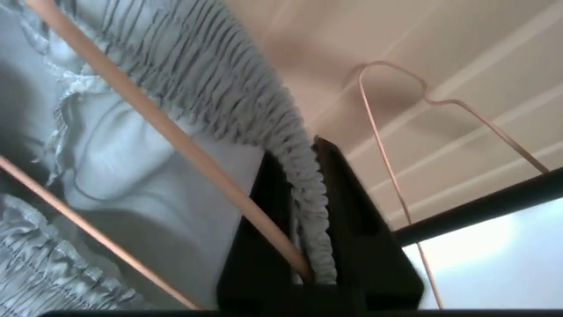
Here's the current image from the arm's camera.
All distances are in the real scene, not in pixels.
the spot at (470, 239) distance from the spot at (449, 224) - 0.778 m
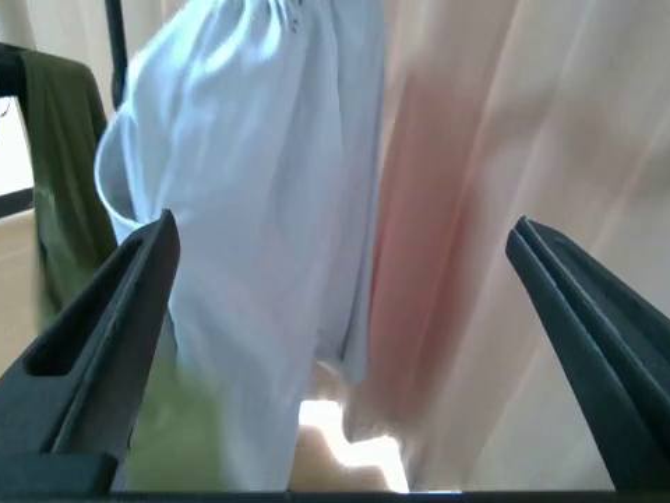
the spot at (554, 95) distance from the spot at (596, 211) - 0.138 m
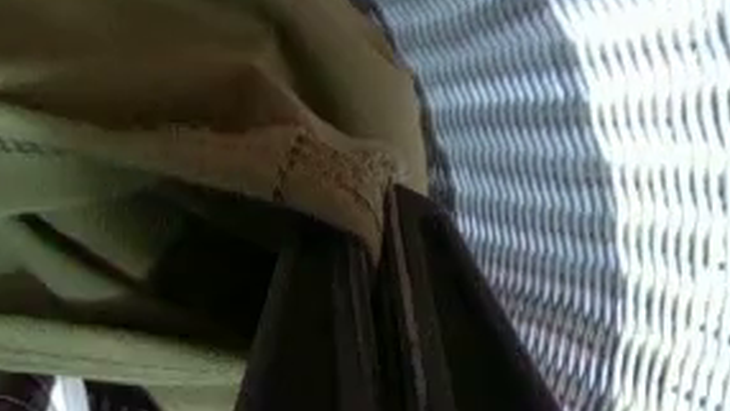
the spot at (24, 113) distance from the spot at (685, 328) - 0.397 m
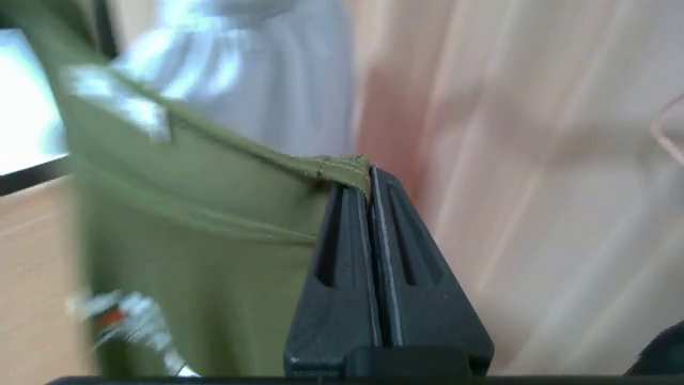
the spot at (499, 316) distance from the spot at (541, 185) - 0.267 m
